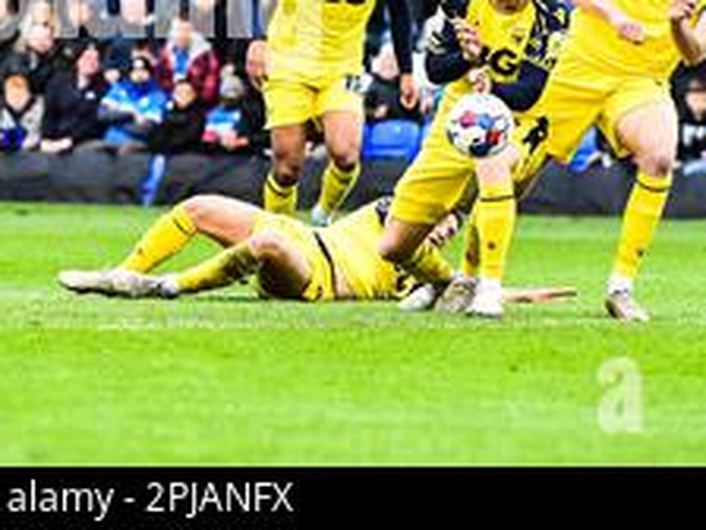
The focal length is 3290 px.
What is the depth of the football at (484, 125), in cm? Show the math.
Endpoints: (445, 125), (514, 125)
Actual size ≈ 30.5 cm
Size in the image = 514 - 445 = 69 px
Depth = focal length · actual size / size in the image = 3290 · 30.5 / 69 = 1454.3 cm
